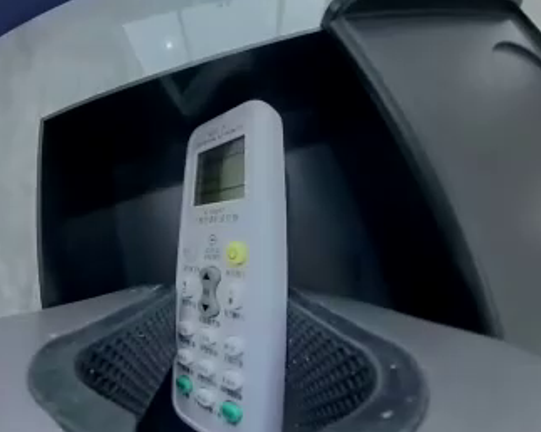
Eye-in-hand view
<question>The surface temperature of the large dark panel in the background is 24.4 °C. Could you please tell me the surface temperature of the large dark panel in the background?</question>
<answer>The surface temperature of the large dark panel is 24.4 °C.</answer>
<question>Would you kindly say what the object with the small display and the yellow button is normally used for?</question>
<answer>It is normally used to control an appliance, such as an air conditioner, from a distance.</answer>
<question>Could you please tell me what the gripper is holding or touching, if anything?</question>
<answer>A white remote control</answer>
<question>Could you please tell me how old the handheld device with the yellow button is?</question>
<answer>I'm sorry, but I can't tell its age from the photo.</answer>
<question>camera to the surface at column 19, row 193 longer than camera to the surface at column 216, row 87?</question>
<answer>yes</answer>
